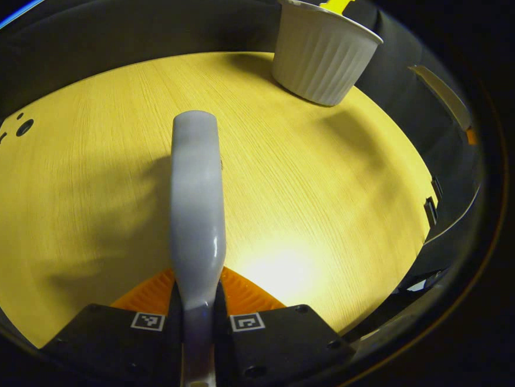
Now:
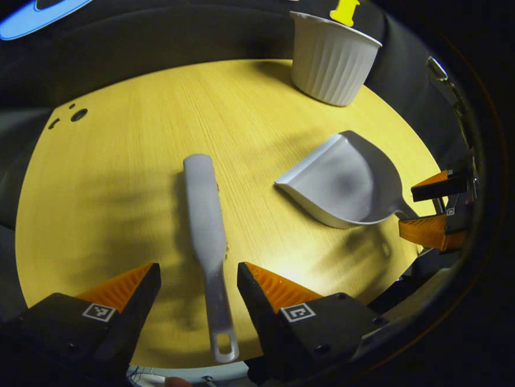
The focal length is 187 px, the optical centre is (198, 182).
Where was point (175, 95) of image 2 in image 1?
[133, 96]
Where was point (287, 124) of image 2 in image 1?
[270, 126]
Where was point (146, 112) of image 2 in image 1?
[98, 118]
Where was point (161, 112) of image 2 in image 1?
[116, 117]
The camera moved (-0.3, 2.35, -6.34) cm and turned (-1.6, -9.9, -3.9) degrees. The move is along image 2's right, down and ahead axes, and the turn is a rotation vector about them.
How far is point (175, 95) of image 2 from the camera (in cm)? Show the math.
Same point in image 1: (133, 96)
Lens distortion: too large to triangulate
Depth by eye ~ 35.1 cm
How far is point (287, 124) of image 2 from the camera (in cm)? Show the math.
Same point in image 1: (270, 126)
Lens distortion: too large to triangulate
Depth by eye ~ 29.0 cm
